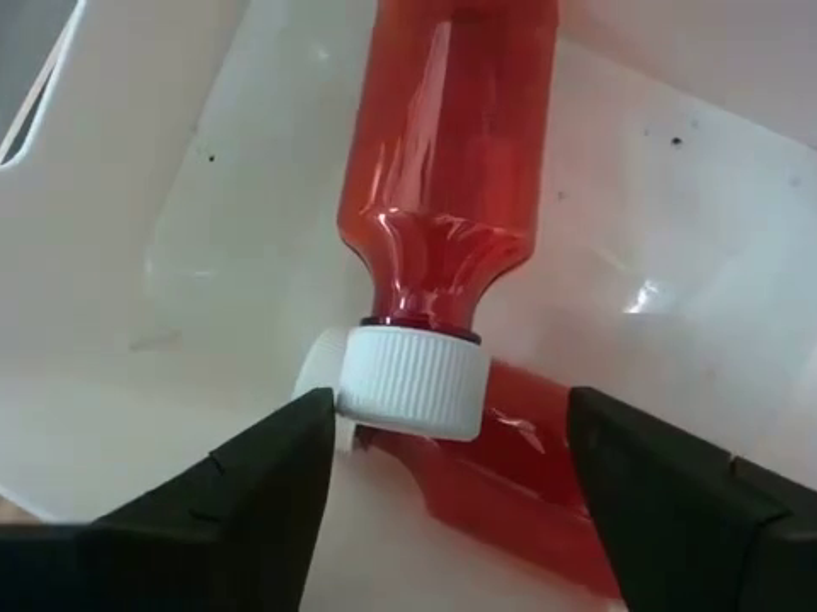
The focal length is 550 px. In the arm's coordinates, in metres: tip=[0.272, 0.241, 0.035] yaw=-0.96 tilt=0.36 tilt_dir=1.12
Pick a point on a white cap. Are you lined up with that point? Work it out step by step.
White cap: pixel (409, 374)
Going straight down, the gripper lands at: (455, 407)
Offset right in the image ≈ -0.008 m
Offset up in the image ≈ 0.007 m
Image right, in the arm's axes = (cos(yaw), sin(yaw)) = (cos(-0.96), sin(-0.96)) = (0.574, -0.819)
Image up, in the arm's axes = (-sin(yaw), cos(yaw)) = (0.819, 0.574)
Move = offset right · image right + offset up · image up = -0.008 · (0.574, -0.819) + 0.007 · (0.819, 0.574) = (0.001, 0.011) m
Target = tip + move = (0.272, 0.241) + (0.001, 0.011) = (0.273, 0.252) m
Distance to move = √(0.001² + 0.011²) = 0.011 m
Lined up (within 0.02 m)? 0.011 < 0.02, so yes
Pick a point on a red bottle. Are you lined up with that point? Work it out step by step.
Red bottle: pixel (441, 153)
Going straight down, the gripper lands at: (455, 407)
Offset right in the image ≈ -0.004 m
Offset up in the image ≈ 0.050 m
Image right, in the arm's axes = (cos(yaw), sin(yaw)) = (cos(-0.96), sin(-0.96)) = (0.574, -0.819)
Image up, in the arm's axes = (-sin(yaw), cos(yaw)) = (0.819, 0.574)
Move = offset right · image right + offset up · image up = -0.004 · (0.574, -0.819) + 0.050 · (0.819, 0.574) = (0.039, 0.032) m
Target = tip + move = (0.272, 0.241) + (0.039, 0.032) = (0.311, 0.273) m
Distance to move = √(0.039² + 0.032²) = 0.050 m
Lined up (within 0.02 m)? 0.050 ≥ 0.02, so no
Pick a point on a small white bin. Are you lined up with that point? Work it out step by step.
Small white bin: pixel (707, 255)
Going straight down, the gripper lands at: (455, 407)
Offset right in the image ≈ 0.061 m
Offset up in the image ≈ 0.032 m
Image right, in the arm's axes = (cos(yaw), sin(yaw)) = (cos(-0.96), sin(-0.96)) = (0.574, -0.819)
Image up, in the arm's axes = (-sin(yaw), cos(yaw)) = (0.819, 0.574)
Move = offset right · image right + offset up · image up = 0.061 · (0.574, -0.819) + 0.032 · (0.819, 0.574) = (0.061, -0.032) m
Target = tip + move = (0.272, 0.241) + (0.061, -0.032) = (0.333, 0.209) m
Distance to move = √(0.061² + (-0.032)²) = 0.069 m
Lined up (within 0.02 m)? 0.069 ≥ 0.02, so no
